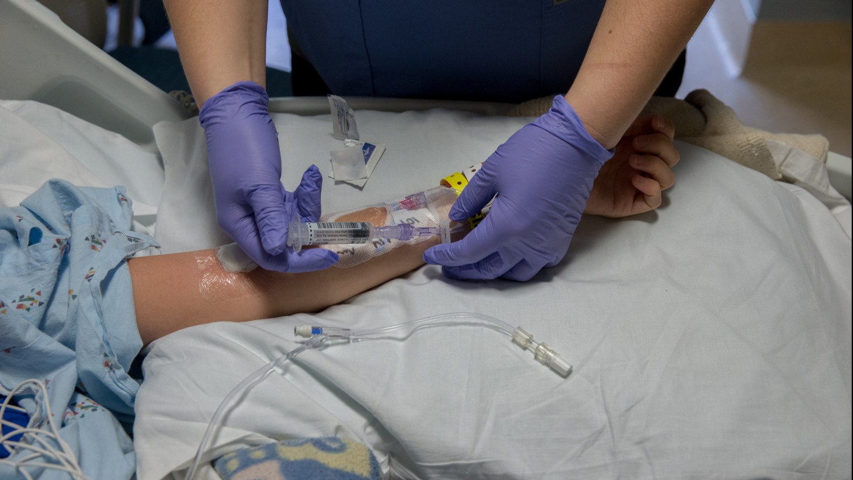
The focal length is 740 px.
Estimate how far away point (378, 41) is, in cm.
79.5
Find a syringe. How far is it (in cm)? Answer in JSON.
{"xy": [350, 232], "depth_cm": 65.6}
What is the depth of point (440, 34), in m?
0.774
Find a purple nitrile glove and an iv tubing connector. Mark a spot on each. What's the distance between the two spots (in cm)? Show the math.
Purple nitrile glove: pixel (257, 181), depth ≈ 65.1 cm
Iv tubing connector: pixel (541, 352), depth ≈ 61.7 cm
Difference across the image ≈ 28.7 cm
Depth difference = 65.1 − 61.7 = 3.4 cm
Total distance = √(difference across the image² + depth difference²) = √(28.7² + 3.4²) = 28.9 cm
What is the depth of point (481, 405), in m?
0.604
